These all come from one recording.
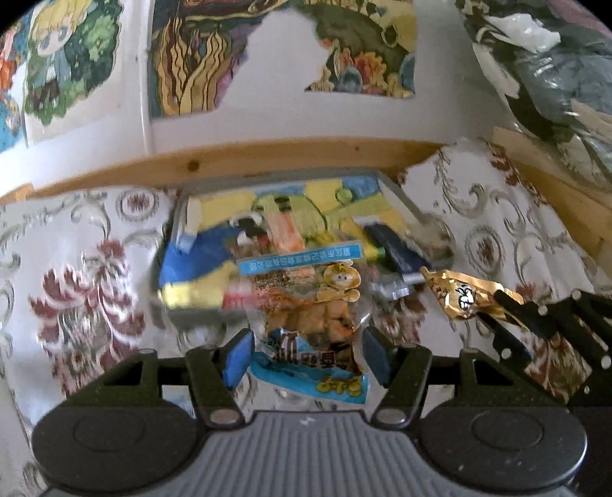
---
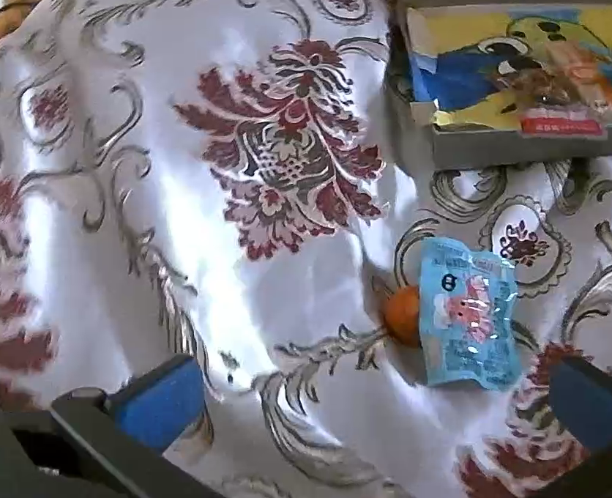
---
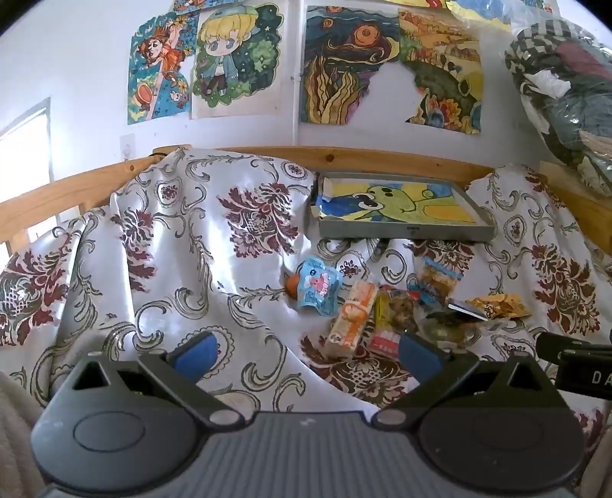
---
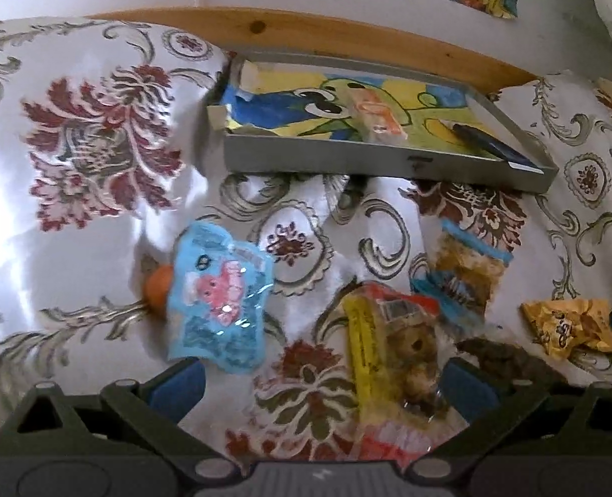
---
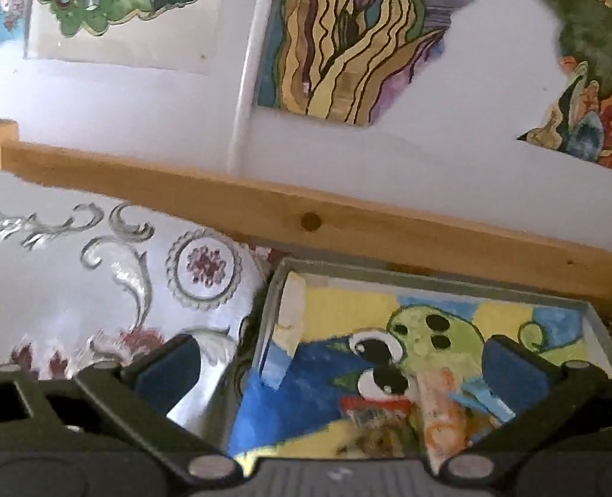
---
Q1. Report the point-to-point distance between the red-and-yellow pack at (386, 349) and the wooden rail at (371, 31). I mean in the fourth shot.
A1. Approximately 0.448 m.

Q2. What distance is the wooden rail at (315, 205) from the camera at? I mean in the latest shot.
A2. Approximately 0.417 m.

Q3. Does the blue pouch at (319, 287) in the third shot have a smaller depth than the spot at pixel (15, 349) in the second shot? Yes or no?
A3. No.

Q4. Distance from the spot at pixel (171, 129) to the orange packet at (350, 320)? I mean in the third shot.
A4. Approximately 0.744 m.

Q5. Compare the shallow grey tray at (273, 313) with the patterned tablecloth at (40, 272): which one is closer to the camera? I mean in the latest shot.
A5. The patterned tablecloth.

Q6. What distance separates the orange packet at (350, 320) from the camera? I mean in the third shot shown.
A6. Approximately 0.334 m.

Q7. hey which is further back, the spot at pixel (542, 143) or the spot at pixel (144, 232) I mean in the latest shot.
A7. The spot at pixel (542, 143).

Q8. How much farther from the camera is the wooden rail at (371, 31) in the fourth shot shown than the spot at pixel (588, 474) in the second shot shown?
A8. 0.391 m.

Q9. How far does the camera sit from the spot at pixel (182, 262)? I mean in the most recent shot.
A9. Approximately 0.345 m.

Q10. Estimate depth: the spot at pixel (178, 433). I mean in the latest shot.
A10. Approximately 0.072 m.

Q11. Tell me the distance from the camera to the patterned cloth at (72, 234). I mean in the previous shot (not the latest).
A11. Approximately 0.211 m.

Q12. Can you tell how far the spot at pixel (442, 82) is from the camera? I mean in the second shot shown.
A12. Approximately 0.454 m.

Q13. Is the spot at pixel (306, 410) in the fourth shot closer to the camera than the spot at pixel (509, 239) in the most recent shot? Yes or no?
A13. Yes.

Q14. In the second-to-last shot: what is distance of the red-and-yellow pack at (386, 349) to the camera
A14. Approximately 0.203 m.

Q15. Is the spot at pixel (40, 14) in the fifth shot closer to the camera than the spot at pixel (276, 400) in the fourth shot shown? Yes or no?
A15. No.

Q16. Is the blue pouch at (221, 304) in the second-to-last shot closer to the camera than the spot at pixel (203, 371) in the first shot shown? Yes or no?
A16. No.

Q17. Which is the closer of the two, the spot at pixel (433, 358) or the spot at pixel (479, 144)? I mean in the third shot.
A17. The spot at pixel (433, 358).

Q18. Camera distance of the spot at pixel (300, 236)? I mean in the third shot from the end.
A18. Approximately 0.507 m.

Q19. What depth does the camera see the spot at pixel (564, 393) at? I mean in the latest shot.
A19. Approximately 0.077 m.

